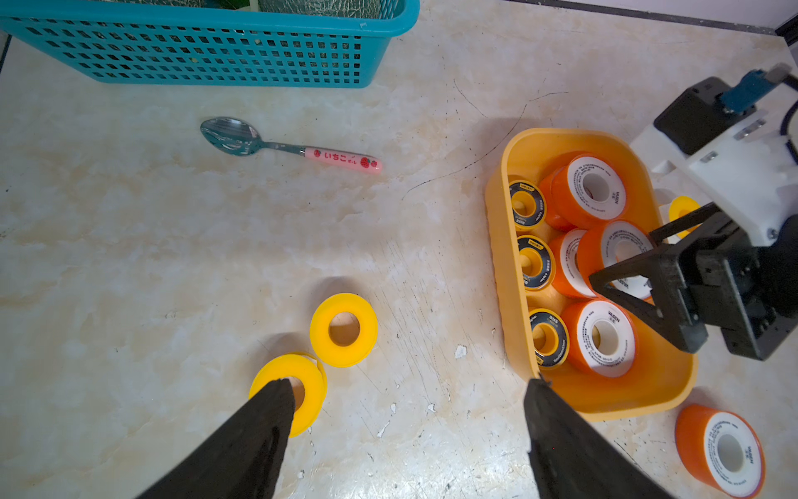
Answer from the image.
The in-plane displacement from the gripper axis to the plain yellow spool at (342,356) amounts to 5 centimetres to the left and 10 centimetres down.
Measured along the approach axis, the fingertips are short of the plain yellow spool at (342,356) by 10 centimetres.
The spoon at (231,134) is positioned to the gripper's left.
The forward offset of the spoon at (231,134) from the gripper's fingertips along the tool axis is 22 centimetres.
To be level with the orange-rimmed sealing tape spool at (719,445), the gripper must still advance 9 centimetres.
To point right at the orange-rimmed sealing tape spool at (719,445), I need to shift 31 centimetres to the right and 20 centimetres down.
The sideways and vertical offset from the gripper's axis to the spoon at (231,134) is 16 centimetres to the left and 5 centimetres up.
